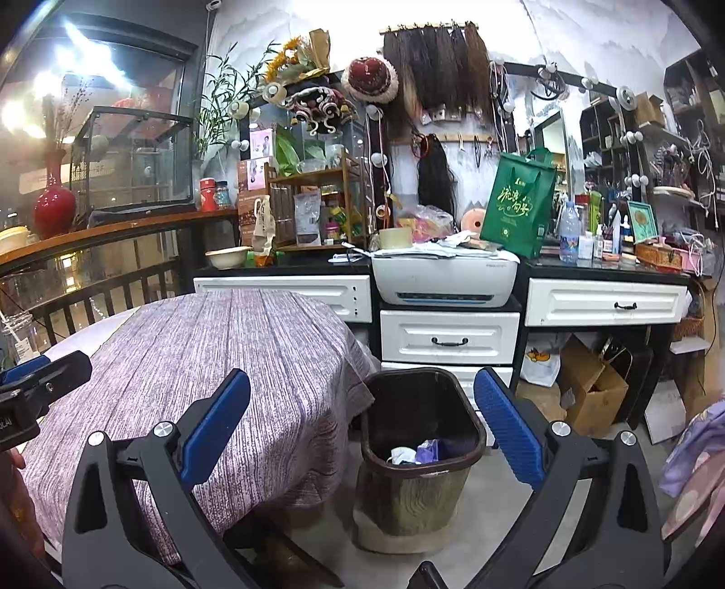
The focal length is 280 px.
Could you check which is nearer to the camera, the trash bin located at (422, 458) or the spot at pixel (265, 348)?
spot at pixel (265, 348)
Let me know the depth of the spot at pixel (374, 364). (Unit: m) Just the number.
0.895
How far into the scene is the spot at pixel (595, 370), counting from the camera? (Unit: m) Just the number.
0.768
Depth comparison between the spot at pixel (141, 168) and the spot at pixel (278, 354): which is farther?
spot at pixel (141, 168)
